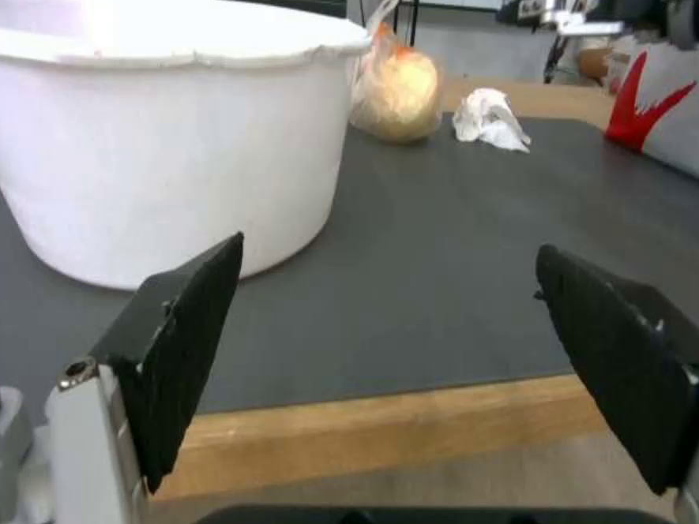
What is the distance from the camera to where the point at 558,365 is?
0.598 feet

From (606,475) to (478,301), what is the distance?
3.860 ft

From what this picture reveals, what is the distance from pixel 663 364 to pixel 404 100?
0.336 m

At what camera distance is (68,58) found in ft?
0.417

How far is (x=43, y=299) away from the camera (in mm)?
183

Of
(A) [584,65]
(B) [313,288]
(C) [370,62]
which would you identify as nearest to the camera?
(B) [313,288]

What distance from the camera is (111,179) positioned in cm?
15.5

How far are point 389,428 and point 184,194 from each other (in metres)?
0.113

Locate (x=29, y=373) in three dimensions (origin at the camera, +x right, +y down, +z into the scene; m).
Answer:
(-0.126, 0.033, 0.153)

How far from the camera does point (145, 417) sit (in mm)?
76

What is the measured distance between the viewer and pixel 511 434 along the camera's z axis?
171 millimetres

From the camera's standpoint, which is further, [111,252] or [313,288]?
[313,288]

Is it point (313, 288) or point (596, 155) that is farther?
point (596, 155)

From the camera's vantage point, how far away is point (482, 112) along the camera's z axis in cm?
44.9

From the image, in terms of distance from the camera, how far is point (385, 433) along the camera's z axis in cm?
15.8

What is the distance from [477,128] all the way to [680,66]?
0.206m

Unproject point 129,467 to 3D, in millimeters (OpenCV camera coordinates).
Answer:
(-41, 29, 73)

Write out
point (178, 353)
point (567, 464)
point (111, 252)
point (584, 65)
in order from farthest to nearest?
point (584, 65)
point (567, 464)
point (111, 252)
point (178, 353)

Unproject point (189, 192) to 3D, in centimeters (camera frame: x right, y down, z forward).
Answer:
(-6.8, -2.3, 16.5)

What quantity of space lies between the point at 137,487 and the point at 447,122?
46.6 cm

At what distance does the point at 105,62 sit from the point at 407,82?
0.307 meters

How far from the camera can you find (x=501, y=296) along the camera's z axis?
220mm

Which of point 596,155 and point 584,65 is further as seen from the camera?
point 584,65
